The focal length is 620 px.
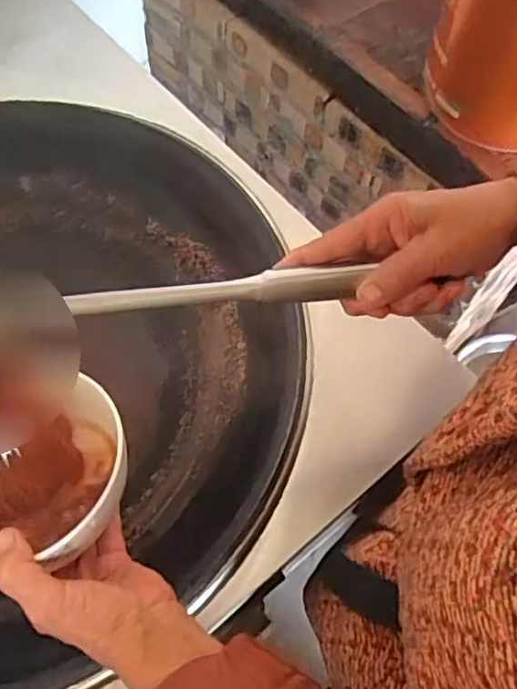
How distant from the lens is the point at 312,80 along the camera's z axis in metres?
0.95

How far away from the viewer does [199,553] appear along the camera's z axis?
56.0 cm

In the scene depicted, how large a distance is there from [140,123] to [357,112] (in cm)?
34.7

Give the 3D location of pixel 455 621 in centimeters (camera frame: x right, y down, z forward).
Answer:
(7.3, 10.2, 23.2)

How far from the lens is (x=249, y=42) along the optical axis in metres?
0.99

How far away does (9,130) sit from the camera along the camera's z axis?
2.451 feet

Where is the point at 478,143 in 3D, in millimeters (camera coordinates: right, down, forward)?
(292, -270, 822)

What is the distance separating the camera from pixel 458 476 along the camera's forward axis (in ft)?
0.97

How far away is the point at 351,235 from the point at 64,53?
23.00 inches

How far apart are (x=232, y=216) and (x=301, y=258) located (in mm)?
337

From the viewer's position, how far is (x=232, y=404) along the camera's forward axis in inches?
25.37

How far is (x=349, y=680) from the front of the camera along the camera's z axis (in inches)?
17.17

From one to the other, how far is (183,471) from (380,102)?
59.0cm

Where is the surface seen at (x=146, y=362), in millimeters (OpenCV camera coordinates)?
(-130, 18, 715)

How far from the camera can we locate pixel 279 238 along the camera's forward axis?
2.218ft

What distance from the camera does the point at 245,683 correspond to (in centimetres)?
34.3

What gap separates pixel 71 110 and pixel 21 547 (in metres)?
0.56

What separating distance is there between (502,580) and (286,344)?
0.41 m
